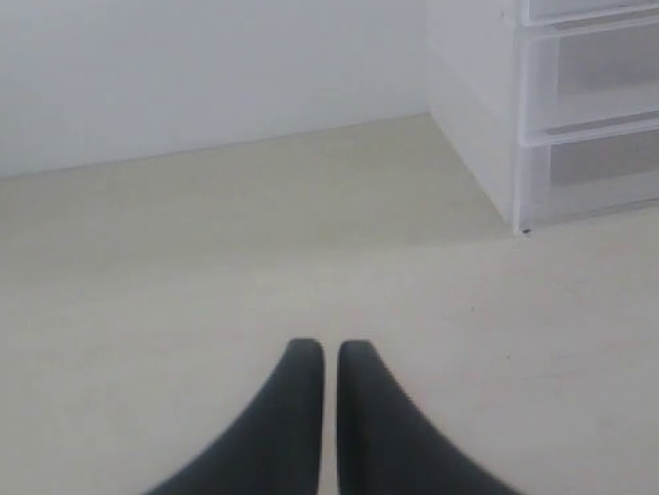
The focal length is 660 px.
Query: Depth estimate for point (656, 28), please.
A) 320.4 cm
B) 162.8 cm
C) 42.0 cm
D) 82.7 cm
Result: C
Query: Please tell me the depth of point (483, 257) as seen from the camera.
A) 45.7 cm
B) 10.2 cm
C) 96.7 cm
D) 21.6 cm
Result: A
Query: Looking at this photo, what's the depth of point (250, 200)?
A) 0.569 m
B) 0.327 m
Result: A
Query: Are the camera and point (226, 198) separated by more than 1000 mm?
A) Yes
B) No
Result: B
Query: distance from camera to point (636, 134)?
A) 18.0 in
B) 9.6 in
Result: A
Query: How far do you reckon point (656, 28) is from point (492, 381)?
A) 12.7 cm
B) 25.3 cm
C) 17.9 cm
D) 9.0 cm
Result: B
